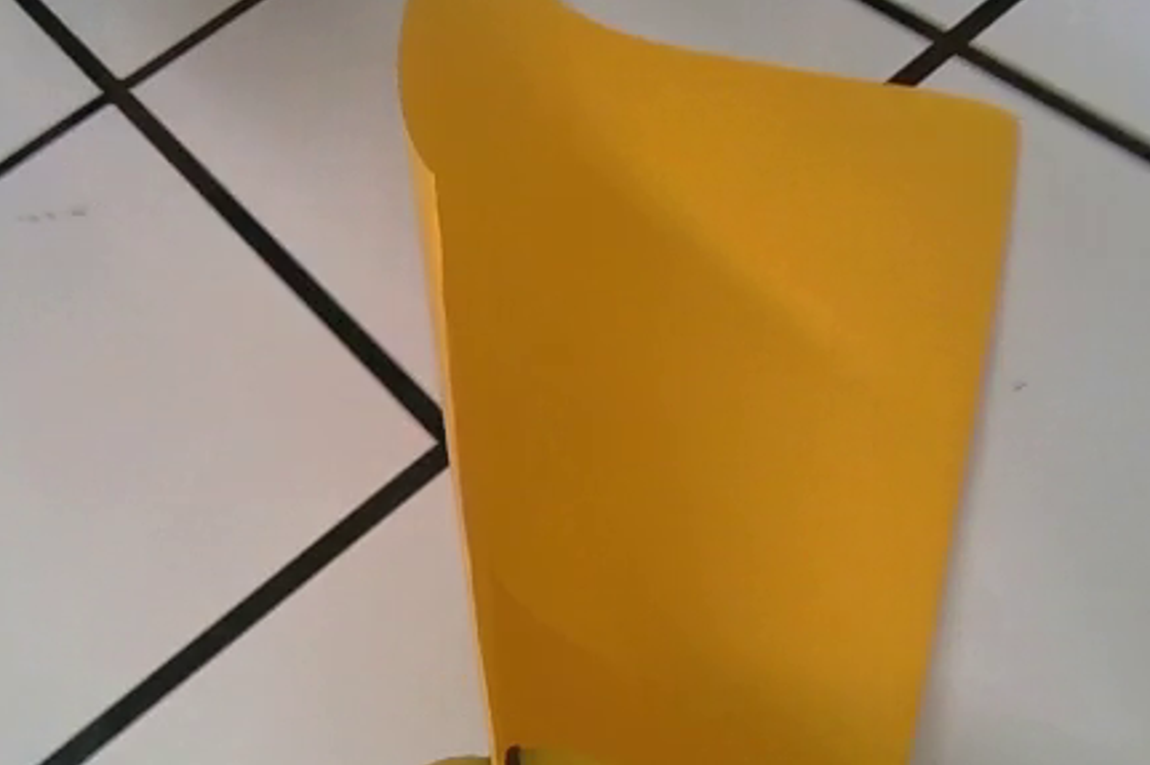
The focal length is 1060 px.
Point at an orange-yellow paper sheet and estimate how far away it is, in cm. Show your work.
Location: (716, 270)
Endpoints: (449, 412), (969, 434)
Span in the image = √((969 - 449)² + (434 - 412)²) = 520 px
Real span ≈ 6.7 cm
Depth = focal length × real span / span in the image = 1060 × 6.7 / 520 = 13.7 cm
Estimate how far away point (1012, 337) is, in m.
0.14
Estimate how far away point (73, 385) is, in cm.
15.8
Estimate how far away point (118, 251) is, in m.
0.17
